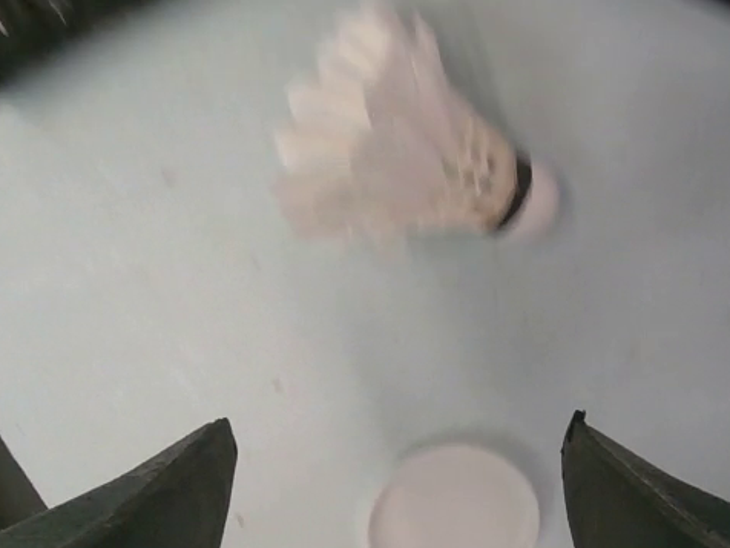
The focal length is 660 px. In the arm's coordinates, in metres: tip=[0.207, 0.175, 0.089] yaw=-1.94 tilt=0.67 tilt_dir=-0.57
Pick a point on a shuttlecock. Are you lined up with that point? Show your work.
Shuttlecock: pixel (457, 186)
Spot straight below the gripper: (361, 355)
Offset right in the image ≈ 0.028 m
Offset up in the image ≈ 0.056 m
Image right, in the arm's axes = (cos(yaw), sin(yaw)) = (cos(-1.94), sin(-1.94)) = (-0.361, -0.933)
Image up, in the arm's axes = (-sin(yaw), cos(yaw)) = (0.933, -0.361)
Move = offset right × image right + offset up × image up = 0.028 × (-0.361, -0.933) + 0.056 × (0.933, -0.361) = (0.042, -0.046) m
New position = tip + move = (0.207, 0.175) + (0.042, -0.046) = (0.249, 0.129) m
Distance to move = √(0.042² + (-0.046)²) = 0.062 m
Lined up (within 0.02 m)? 0.062 ≥ 0.02, so no
